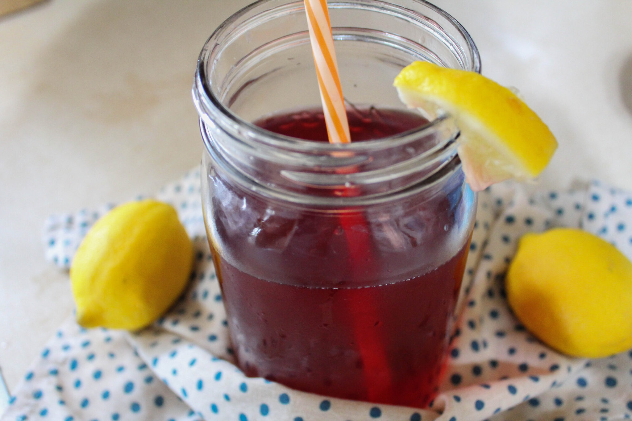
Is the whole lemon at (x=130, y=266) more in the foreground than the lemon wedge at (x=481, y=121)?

No

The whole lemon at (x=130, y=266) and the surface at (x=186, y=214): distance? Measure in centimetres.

8.6 centimetres

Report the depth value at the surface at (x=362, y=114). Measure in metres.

0.369 metres

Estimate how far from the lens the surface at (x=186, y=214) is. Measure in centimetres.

46.0 centimetres

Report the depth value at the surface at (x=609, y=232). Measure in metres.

0.424 metres

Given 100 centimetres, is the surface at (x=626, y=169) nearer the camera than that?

Yes

